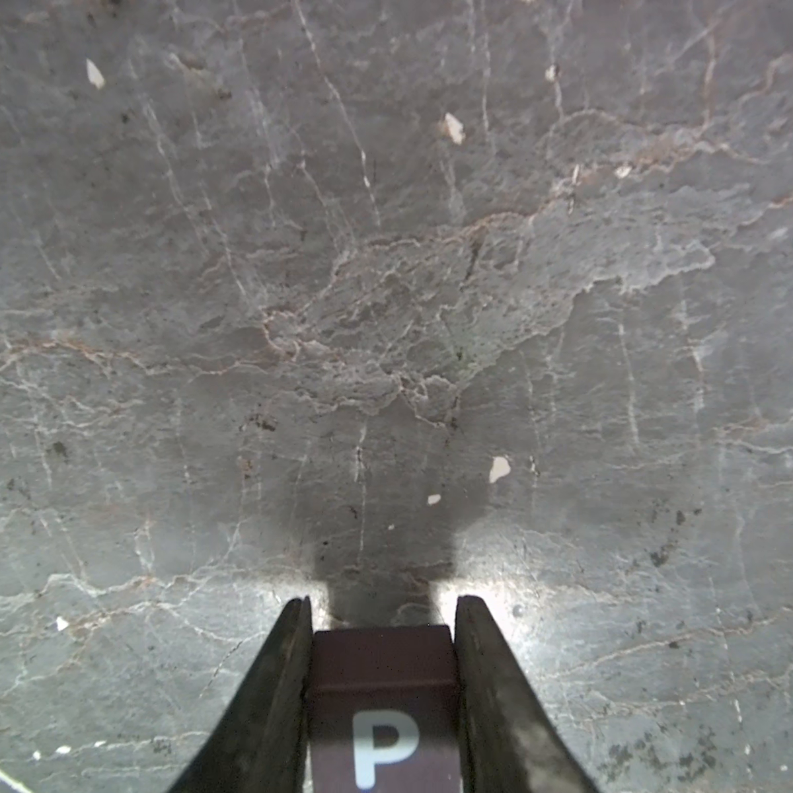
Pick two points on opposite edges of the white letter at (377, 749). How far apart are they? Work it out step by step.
True span ≈ 1.1 cm
Edge pixels: (353, 750), (415, 749)
Span in the image = √((415 - 353)² + (750 - 749)²) = 62 px
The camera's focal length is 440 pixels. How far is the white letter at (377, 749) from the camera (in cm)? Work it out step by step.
Depth = focal length · true span / span in the image = 440 · 1.1 / 62 = 7.8 cm
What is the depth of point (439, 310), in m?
0.096
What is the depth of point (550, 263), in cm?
9.4
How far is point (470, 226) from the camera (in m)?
0.093
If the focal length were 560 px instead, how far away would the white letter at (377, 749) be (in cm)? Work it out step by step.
Depth = focal length · true span / span in the image = 560 · 1.1 / 62 = 9.9 cm
